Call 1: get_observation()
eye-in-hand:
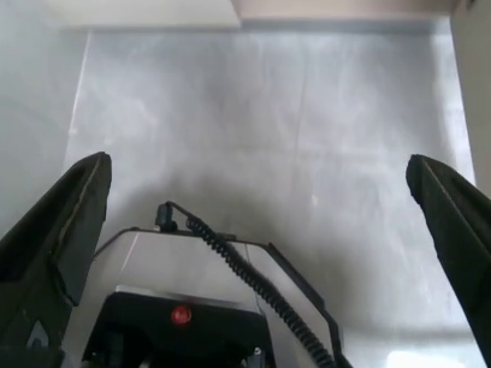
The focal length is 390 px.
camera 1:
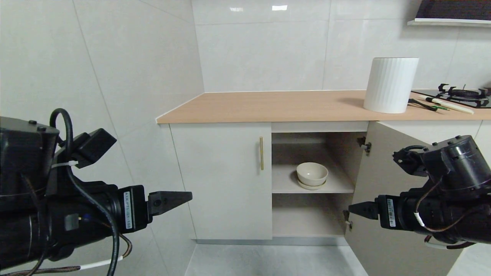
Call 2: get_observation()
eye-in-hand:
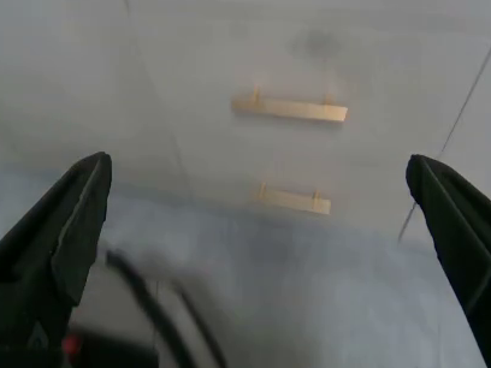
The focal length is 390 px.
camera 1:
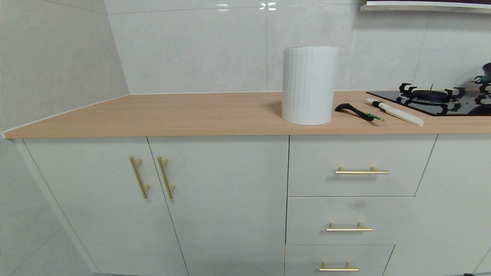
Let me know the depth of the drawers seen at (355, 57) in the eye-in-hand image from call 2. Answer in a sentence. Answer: The photo places the drawers seen at (355, 57) in the eye-in-hand image from call 2 at a depth of 42.1 centimeters.
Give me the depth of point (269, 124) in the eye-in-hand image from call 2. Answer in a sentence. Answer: From the lens, point (269, 124) in the eye-in-hand image from call 2 is about 55.6 centimeters away.
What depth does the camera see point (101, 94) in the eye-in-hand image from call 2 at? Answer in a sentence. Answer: Looking through the camera, point (101, 94) in the eye-in-hand image from call 2 is about 60.6 centimeters away.
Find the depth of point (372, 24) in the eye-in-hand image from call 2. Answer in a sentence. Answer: From where the picture was taken, point (372, 24) in the eye-in-hand image from call 2 is about 38.5 centimeters away.
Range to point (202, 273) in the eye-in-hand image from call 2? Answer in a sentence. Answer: Along the camera's viewing axis, point (202, 273) in the eye-in-hand image from call 2 is 78.0 centimeters out.
